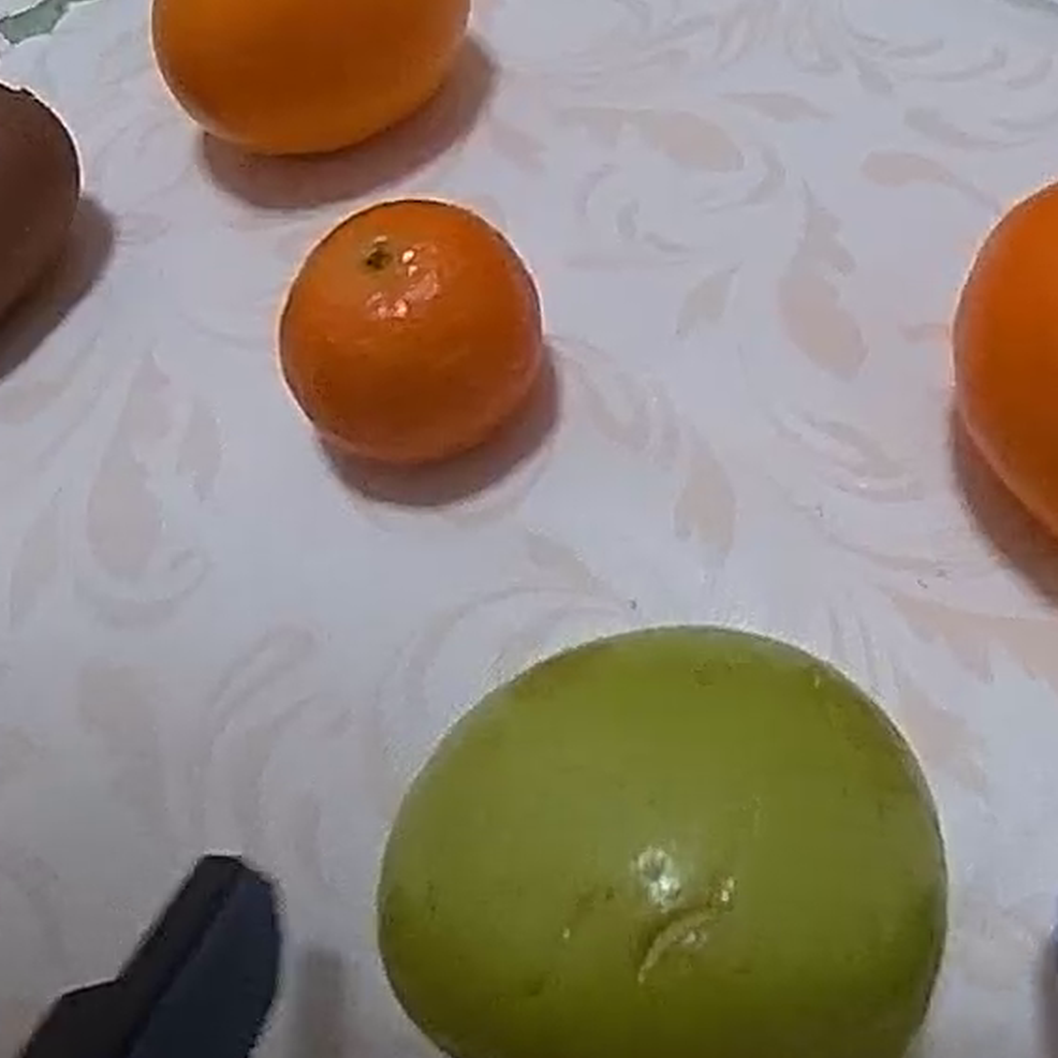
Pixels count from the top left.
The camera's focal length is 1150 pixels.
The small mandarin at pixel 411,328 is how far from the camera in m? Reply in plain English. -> The estimated depth of the small mandarin at pixel 411,328 from the camera is 0.144 m.
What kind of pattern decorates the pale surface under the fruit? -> Faint pinkish leaves and swirls
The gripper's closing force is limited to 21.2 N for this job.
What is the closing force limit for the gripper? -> 21.2 N
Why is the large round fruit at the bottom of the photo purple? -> It isn't purple; the large round fruit at the bottom is green.
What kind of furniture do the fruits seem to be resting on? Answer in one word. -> Table
